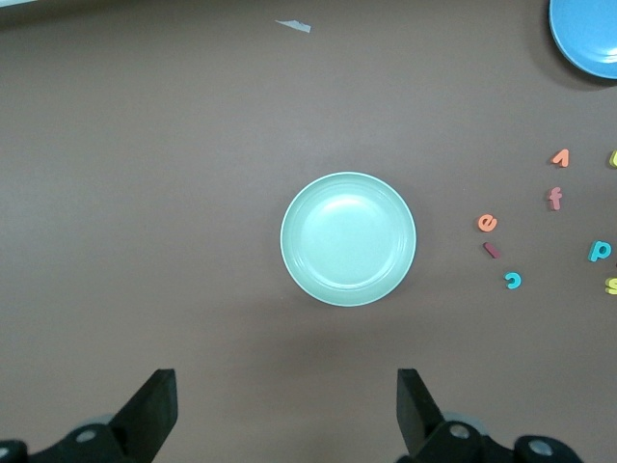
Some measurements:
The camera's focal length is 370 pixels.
Width across the round pale green plate, please.
0.20 m
Depth to the round pale green plate, please.
0.56 m
